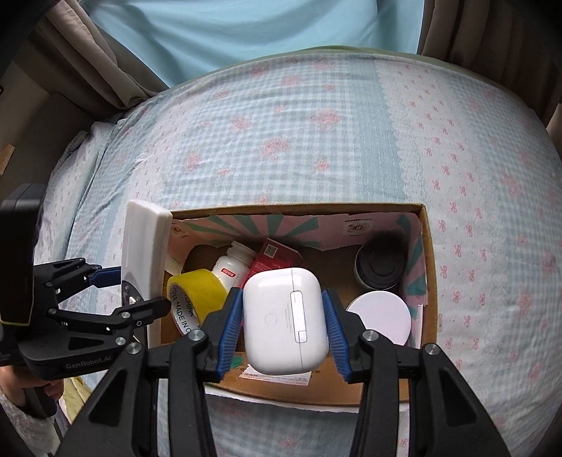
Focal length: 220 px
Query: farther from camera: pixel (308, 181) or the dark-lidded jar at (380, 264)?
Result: pixel (308, 181)
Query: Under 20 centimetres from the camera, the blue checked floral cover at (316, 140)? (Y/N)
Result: N
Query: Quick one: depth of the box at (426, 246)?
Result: 14.9 centimetres
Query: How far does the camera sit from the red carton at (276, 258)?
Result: 24.3 centimetres
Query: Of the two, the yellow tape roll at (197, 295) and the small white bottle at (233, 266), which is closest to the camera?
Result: the yellow tape roll
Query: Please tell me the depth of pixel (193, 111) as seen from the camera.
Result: 44.8 centimetres
